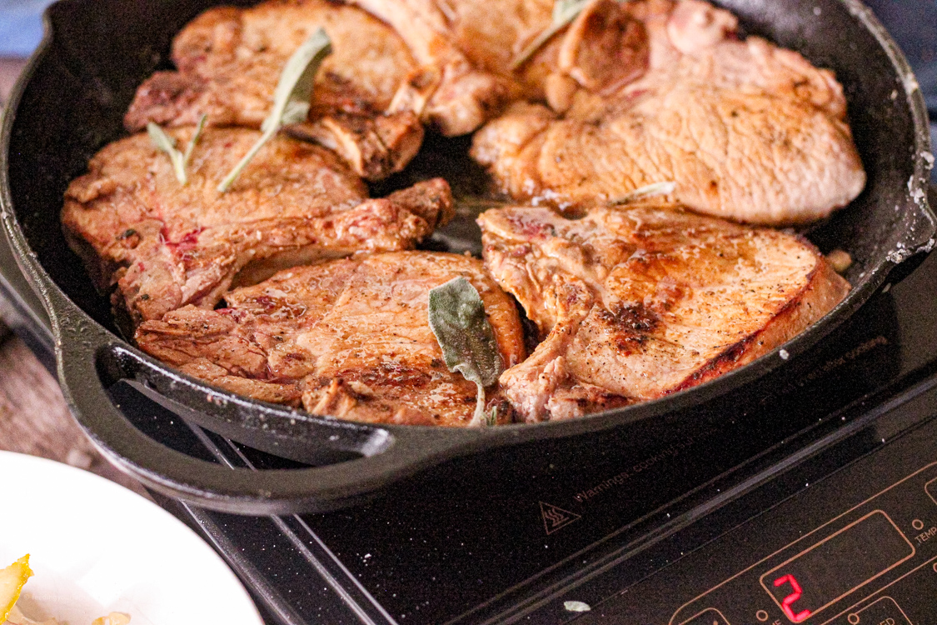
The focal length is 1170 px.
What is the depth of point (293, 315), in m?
0.418
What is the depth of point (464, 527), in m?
0.394
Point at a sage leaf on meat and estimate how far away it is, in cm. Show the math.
Position in the image: (287, 96)
Opposite edges: (224, 191), (325, 34)
Size in pixels = sqrt((325 - 224)^2 + (191 - 34)^2) = 187 px
Actual size: about 7.7 cm
Depth = focal length * actual size / size in pixels = 1170 * 7.7 / 187 = 48.2 cm
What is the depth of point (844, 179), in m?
0.473
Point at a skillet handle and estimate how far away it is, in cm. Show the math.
Position in the image: (217, 478)
Opposite edges: (64, 392), (454, 456)
Size in pixels = sqrt((454 - 64)^2 + (456 - 392)^2) = 395 px
Actual size: about 11.3 cm
Depth = focal length * actual size / size in pixels = 1170 * 11.3 / 395 = 33.5 cm
